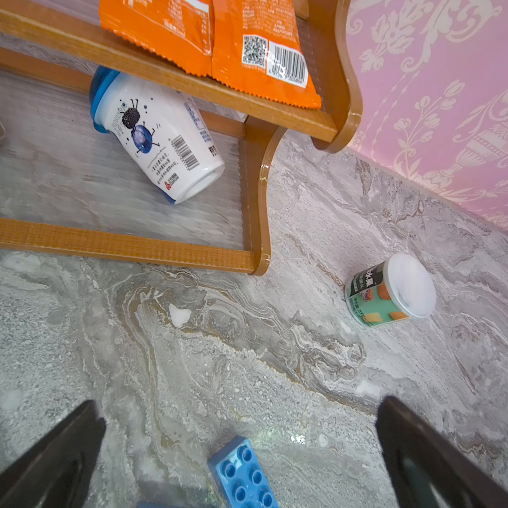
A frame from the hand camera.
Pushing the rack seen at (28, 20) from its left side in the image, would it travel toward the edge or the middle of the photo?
the middle
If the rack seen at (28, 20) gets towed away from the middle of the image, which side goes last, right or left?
right
